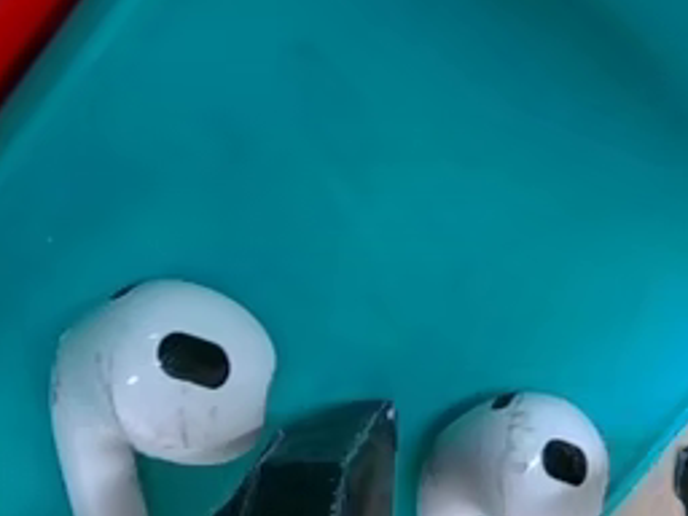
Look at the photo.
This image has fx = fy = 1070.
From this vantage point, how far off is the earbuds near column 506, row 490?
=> 99 millimetres
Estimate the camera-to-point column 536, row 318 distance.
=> 108 millimetres
